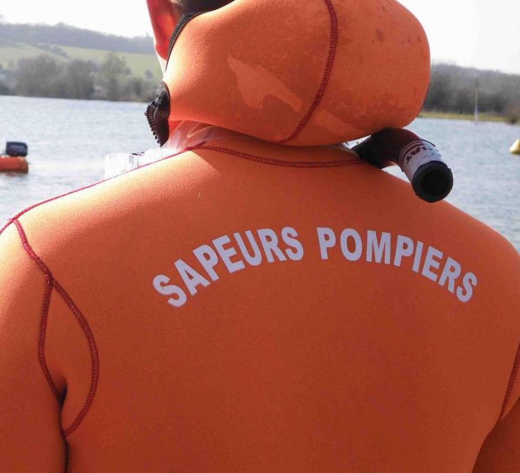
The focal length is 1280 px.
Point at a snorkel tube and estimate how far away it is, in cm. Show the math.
Location: (409, 161)
Opposite edges: (370, 137), (452, 187)
Size in pixels = sqrt((452 - 370)**2 + (187 - 137)**2) = 96 px
Actual size ~ 8.0 cm
Distance from the camera = focal length * actual size / size in pixels = 1280 * 8.0 / 96 = 106.7 cm
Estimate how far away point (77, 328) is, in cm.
101.7
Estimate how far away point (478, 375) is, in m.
1.114
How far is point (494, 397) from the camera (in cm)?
112.8
